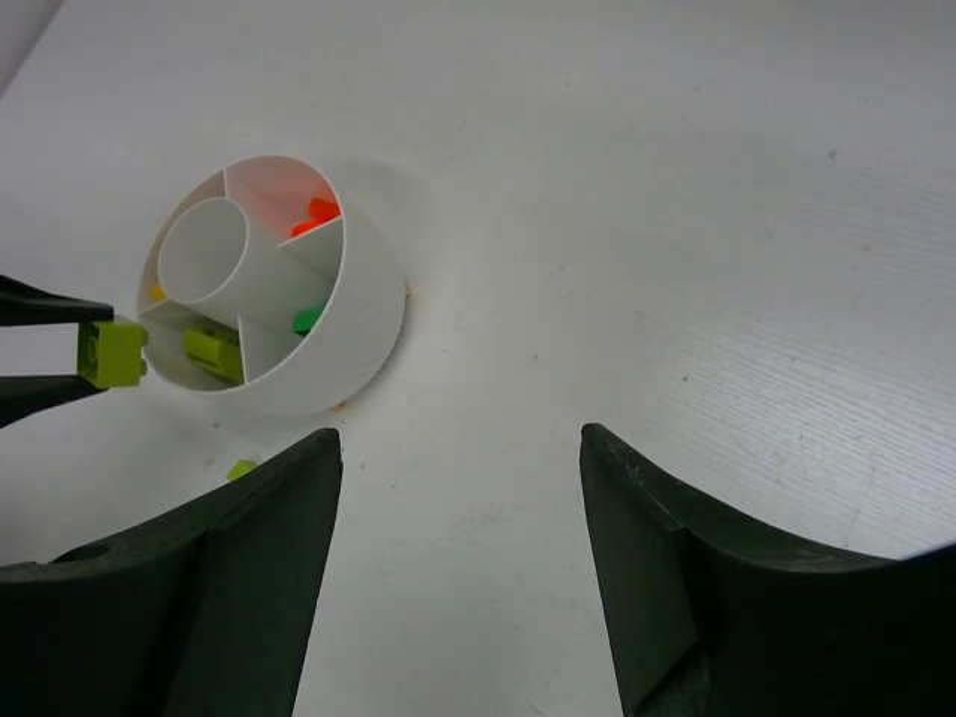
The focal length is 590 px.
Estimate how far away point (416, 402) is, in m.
0.378
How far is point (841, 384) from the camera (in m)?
0.297
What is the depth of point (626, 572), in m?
0.101
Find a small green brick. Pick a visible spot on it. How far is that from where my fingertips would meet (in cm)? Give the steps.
Where the fingertips would meet: pixel (460, 439), depth ≈ 14.9 cm
Small green brick: pixel (111, 362), depth ≈ 28.8 cm
Ahead = object depth − fingertip depth = 28.8 − 14.9 = 13.9 cm
Right of the fingertips ≈ -17.7 cm
Down from the fingertips ≈ -1.9 cm
Distance = √(ahead² + right² + down²) = √(13.9² + (-17.7)² + (-1.9)²) = 22.6 cm
